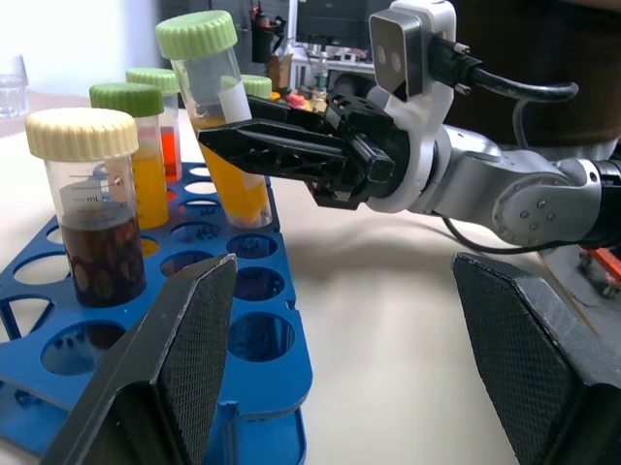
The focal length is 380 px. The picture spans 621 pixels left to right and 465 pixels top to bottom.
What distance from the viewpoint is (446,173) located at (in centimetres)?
24.0

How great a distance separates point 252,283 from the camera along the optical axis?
193 millimetres

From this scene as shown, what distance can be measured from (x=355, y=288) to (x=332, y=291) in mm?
17

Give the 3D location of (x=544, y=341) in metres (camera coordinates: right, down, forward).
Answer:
(0.040, 0.018, 0.064)

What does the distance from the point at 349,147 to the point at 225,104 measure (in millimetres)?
66

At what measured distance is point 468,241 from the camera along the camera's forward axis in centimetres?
33.1

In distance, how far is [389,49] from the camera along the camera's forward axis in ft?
0.644

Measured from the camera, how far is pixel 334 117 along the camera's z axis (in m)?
0.215

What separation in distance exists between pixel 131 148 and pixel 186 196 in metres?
0.125

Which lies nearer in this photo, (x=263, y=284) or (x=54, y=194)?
(x=54, y=194)

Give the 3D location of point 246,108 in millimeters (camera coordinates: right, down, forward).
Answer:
(-32, -64, 194)

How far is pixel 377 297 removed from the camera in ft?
0.832

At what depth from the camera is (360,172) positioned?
0.685 ft

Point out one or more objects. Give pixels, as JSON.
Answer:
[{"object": "blue plastic rack", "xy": [242, 339]}]

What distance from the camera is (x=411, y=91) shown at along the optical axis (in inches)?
7.71

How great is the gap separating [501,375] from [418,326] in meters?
0.159

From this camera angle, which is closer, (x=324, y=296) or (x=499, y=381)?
(x=499, y=381)

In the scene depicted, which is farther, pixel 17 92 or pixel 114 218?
pixel 17 92
